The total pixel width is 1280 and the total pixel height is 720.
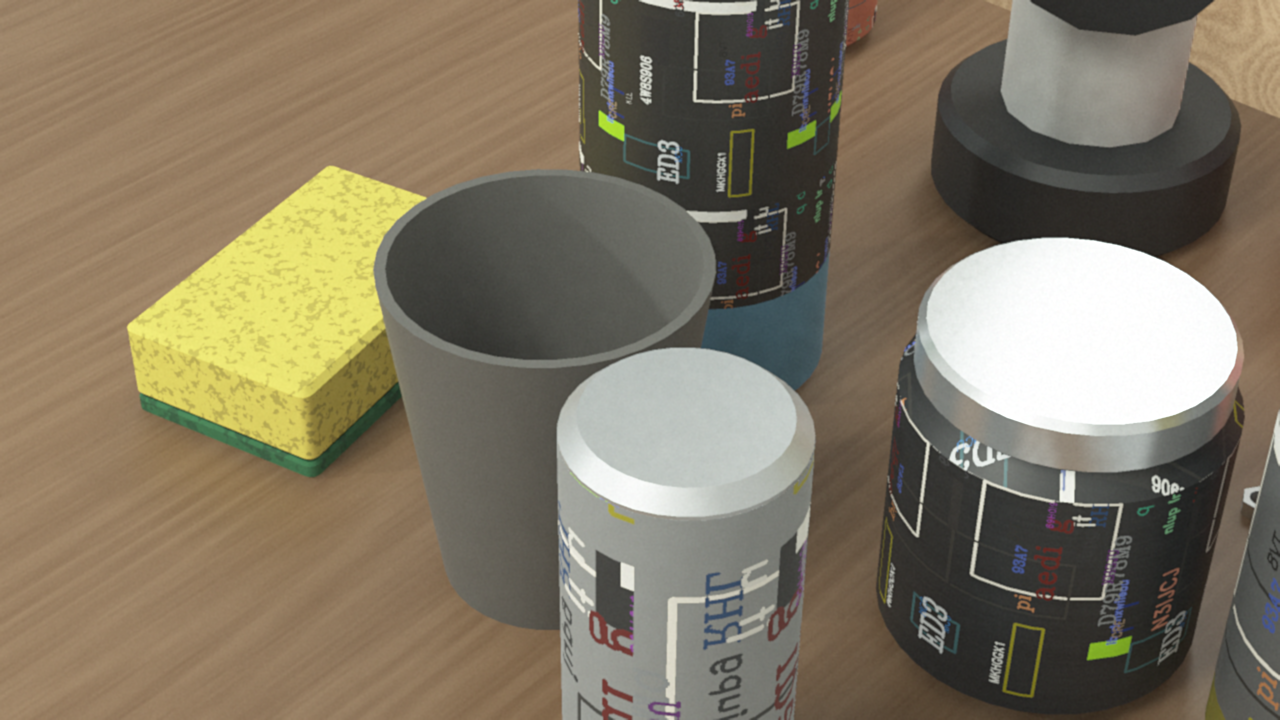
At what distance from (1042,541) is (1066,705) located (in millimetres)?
57

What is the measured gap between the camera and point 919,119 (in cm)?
78.4

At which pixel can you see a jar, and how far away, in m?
(1058, 474), 0.504 m

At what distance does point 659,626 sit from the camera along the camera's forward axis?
0.440 meters

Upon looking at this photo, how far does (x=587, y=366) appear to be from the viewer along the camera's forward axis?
1.665ft

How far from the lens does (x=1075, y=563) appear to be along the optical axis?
514 millimetres

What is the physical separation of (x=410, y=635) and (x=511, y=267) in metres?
0.103

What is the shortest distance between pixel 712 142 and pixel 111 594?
20.6cm

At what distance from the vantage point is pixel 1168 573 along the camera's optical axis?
525 mm

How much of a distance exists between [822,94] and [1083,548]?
15.6 centimetres

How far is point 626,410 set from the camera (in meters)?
0.440

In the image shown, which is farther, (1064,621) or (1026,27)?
(1026,27)

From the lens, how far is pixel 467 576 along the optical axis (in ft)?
1.885

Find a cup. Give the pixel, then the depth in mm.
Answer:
(524, 301), 589 mm

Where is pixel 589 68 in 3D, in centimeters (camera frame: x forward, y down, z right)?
(60.1, -8.2, -1.4)

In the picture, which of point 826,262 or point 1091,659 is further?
point 826,262

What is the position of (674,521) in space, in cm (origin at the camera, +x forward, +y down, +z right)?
(42.1, 3.2, 0.7)

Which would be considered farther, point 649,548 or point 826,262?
point 826,262

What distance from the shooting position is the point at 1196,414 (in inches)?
19.68
